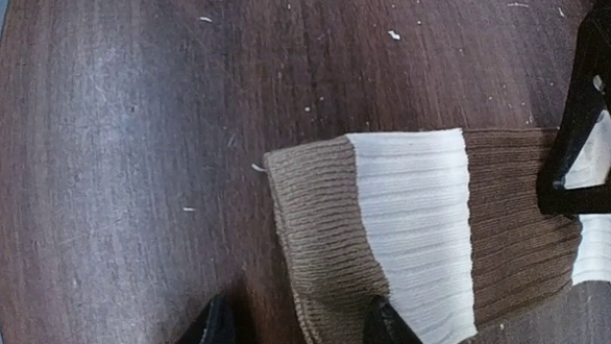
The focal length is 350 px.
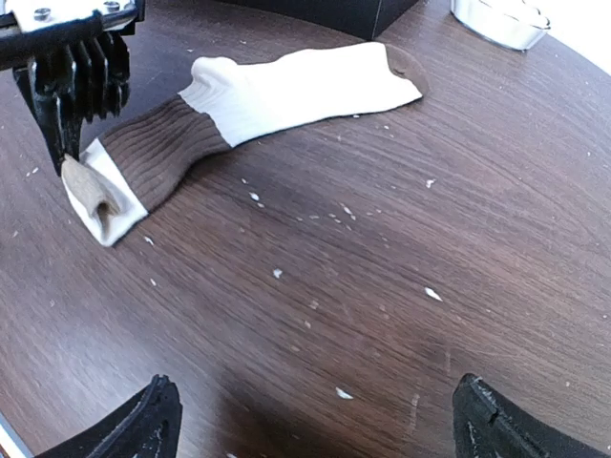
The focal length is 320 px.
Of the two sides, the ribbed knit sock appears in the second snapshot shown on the left.
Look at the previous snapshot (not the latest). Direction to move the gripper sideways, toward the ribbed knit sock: right.
